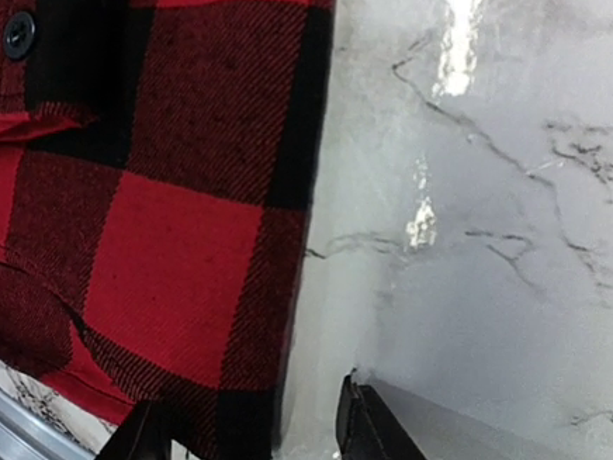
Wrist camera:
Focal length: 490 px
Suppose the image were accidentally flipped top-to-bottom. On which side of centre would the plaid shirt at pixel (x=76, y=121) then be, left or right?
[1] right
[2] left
2

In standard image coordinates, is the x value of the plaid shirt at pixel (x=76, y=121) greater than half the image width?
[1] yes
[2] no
2

